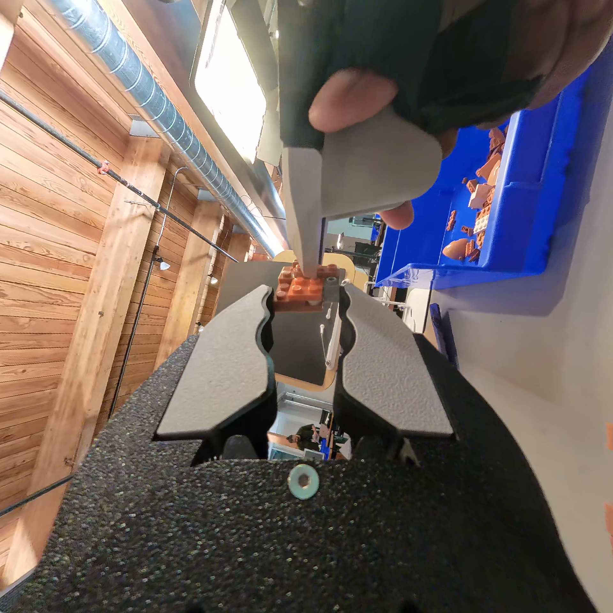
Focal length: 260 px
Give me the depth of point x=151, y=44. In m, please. 2.04
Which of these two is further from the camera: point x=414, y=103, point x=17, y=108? point x=17, y=108
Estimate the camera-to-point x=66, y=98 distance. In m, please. 2.05
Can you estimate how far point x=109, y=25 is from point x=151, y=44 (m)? 0.73
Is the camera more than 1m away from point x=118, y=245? yep
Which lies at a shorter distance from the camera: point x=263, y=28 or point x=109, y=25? point x=263, y=28
